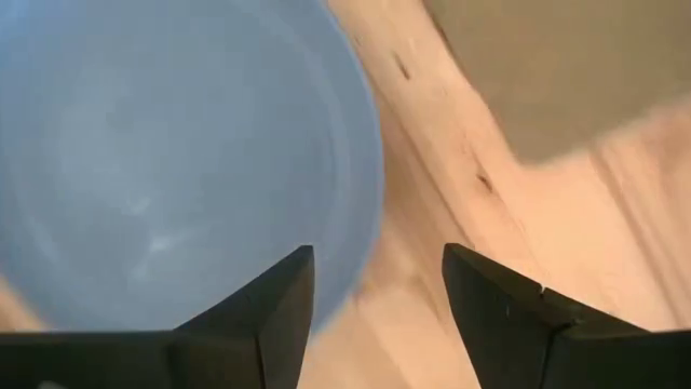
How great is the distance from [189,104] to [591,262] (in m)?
0.25

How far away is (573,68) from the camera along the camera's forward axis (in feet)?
0.55

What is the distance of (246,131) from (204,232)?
6.6 cm

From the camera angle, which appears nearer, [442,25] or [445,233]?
[442,25]

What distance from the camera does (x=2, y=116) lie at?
0.20 metres

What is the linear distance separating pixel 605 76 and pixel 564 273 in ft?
0.36

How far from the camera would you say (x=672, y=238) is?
0.19 m

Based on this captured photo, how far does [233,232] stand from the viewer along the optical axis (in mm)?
206

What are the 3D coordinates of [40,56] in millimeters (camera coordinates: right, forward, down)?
(-174, 196, -79)

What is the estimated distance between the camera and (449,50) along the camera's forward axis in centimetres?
18.8

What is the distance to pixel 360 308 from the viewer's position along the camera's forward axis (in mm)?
227

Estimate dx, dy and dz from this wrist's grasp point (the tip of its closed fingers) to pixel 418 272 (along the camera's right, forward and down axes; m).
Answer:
(0.034, 0.108, 0.029)

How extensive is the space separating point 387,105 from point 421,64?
0.03 m

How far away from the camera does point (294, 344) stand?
78 mm

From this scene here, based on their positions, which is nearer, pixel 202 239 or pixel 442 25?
pixel 442 25

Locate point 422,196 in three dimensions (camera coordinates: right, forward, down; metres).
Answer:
(0.045, 0.206, 0.000)

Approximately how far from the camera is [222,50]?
0.618 ft

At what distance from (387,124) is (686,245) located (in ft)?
0.59

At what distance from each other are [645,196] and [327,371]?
22.1 cm

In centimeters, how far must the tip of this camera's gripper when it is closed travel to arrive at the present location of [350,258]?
9.8

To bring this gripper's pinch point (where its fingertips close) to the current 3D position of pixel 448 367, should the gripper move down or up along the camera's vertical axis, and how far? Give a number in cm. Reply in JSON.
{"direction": "down", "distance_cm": 9.4}

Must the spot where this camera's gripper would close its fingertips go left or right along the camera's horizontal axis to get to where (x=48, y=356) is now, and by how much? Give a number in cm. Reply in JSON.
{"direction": "left", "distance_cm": 4.1}

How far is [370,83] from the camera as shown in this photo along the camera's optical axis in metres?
0.20

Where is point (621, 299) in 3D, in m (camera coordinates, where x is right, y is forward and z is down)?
(0.162, 0.203, 0.061)
